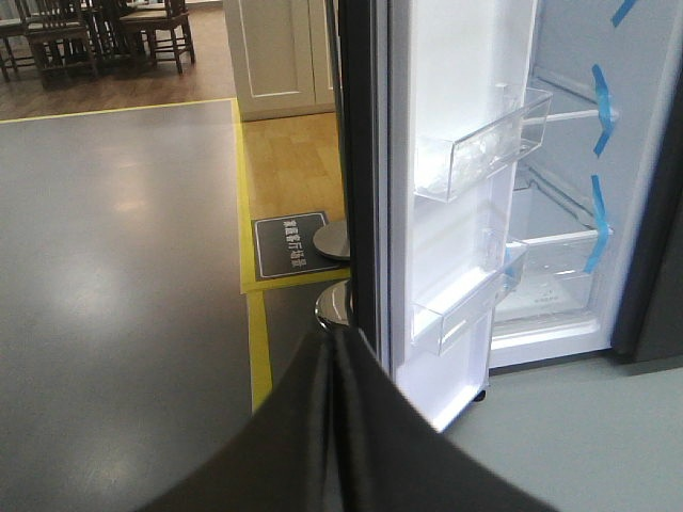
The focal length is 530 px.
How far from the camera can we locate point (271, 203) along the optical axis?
2281 millimetres

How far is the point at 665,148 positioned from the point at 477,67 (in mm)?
548

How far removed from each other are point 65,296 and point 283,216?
2.762 feet

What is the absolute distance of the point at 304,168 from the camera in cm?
260.0

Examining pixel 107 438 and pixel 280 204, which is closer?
pixel 107 438

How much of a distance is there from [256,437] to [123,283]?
1.876 m

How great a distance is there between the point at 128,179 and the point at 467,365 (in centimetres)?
202.9

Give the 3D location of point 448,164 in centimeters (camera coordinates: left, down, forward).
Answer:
(-15.6, -9.0, 68.2)

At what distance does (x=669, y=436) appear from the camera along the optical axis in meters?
1.132

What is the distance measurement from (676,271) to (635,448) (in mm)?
388

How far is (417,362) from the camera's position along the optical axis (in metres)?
0.940

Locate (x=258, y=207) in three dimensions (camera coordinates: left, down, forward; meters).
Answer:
(0.297, -0.115, 2.247)

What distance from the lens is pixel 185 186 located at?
2.496 m

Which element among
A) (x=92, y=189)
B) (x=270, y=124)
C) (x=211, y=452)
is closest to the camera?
(x=211, y=452)

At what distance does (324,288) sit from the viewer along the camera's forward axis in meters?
1.699

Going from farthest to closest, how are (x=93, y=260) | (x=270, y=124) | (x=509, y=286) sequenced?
(x=270, y=124), (x=93, y=260), (x=509, y=286)

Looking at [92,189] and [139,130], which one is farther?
[139,130]

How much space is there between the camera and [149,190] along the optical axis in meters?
2.486

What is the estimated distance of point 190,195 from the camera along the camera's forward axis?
7.851 feet

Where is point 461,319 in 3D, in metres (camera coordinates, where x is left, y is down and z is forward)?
(-0.234, 0.149, 0.926)

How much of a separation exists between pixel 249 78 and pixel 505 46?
8.970ft

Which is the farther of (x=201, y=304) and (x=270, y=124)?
(x=270, y=124)

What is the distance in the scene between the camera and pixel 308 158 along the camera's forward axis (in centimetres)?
269.8
